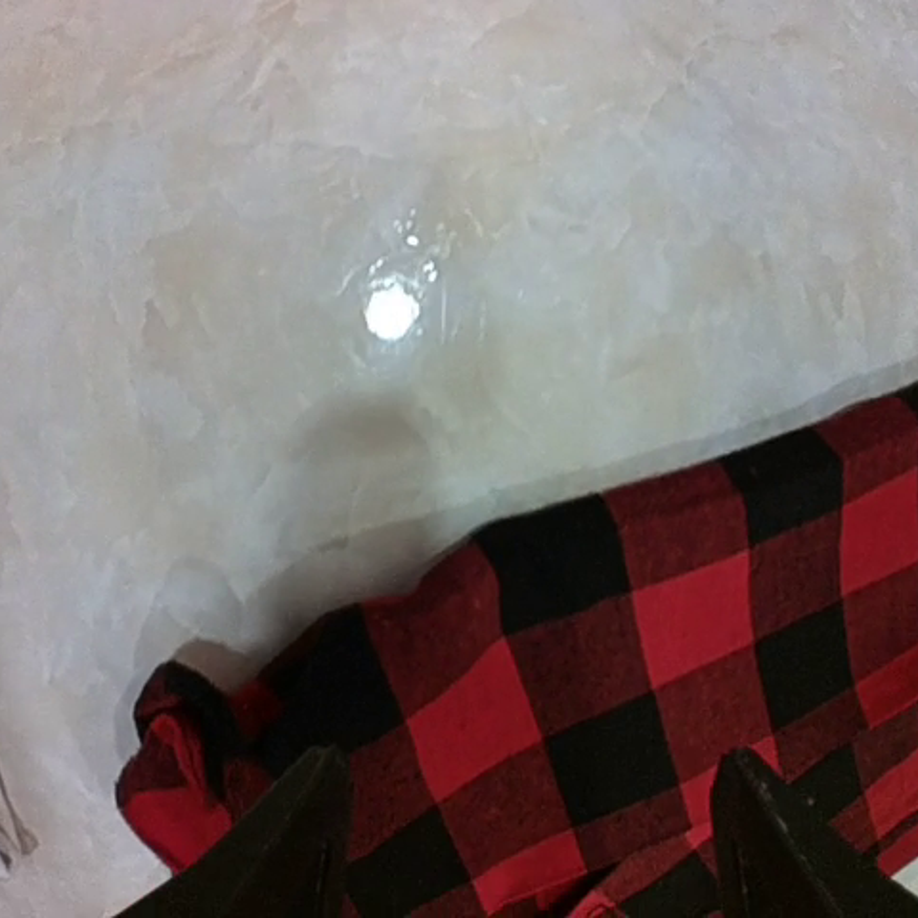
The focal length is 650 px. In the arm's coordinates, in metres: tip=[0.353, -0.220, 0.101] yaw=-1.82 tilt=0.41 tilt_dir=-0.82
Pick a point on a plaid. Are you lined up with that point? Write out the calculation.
Plaid: pixel (880, 597)
Where the gripper would land: (463, 625)
Gap right in the picture ≈ 0.157 m
Gap up in the picture ≈ -0.012 m (as if seen from straight overhead; perspective puts the point's pixel above the landing spot)
Picture right, in the arm's axes = (cos(yaw), sin(yaw)) = (cos(-1.82), sin(-1.82)) = (-0.247, -0.969)
Picture up, in the arm's axes = (-sin(yaw), cos(yaw)) = (0.969, -0.247)
Move = gap right × picture right + gap up × picture up = 0.157 × (-0.247, -0.969) + (-0.012) × (0.969, -0.247) = (-0.050, -0.149) m
Goal = tip + move = (0.353, -0.220) + (-0.050, -0.149) = (0.303, -0.369) m
Distance to move = √((-0.050)² + (-0.149)²) = 0.157 m
Lined up (within 0.02 m)? 0.157 ≥ 0.02, so no
